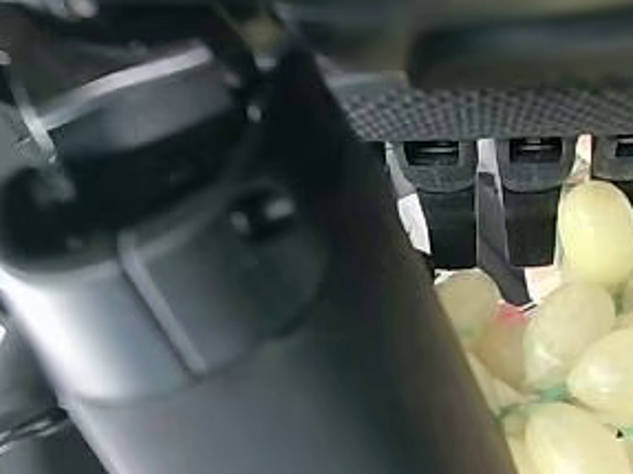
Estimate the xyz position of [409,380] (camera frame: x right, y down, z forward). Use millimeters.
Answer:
(9, 14, 64)

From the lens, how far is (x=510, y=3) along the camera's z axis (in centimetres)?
4.9

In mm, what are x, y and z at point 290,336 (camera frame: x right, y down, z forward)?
(-2, 8, 57)

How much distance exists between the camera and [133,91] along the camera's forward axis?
5.8 cm

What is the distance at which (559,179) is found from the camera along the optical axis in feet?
0.409

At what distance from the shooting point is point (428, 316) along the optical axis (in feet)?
0.226

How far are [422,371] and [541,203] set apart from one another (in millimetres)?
80

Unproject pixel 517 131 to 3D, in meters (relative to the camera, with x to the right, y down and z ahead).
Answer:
(0.026, -0.014, 0.088)

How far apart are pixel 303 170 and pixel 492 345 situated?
3.40 inches

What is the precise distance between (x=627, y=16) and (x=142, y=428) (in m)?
0.051

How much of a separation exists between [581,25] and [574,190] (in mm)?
81

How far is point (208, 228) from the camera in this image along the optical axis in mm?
55

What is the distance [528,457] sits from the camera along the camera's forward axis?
0.382 feet

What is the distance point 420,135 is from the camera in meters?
0.088

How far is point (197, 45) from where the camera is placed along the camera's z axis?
0.183 ft

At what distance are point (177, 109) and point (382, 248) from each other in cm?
2.1

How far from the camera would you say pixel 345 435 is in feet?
0.197
